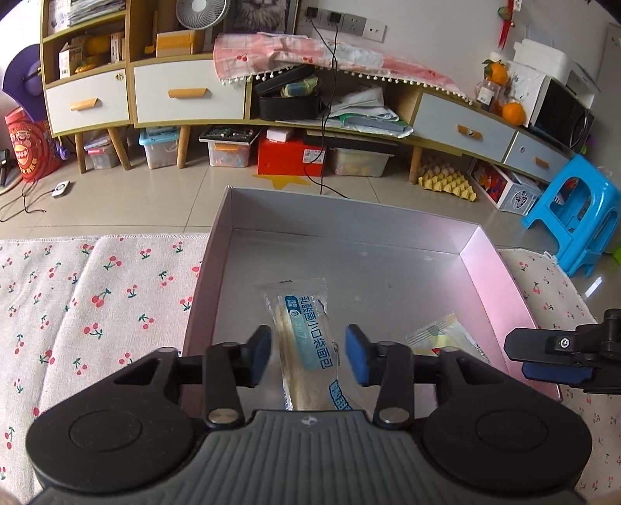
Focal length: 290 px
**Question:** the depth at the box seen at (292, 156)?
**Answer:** 0.894 m

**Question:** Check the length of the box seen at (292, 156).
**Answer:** 0.216 m

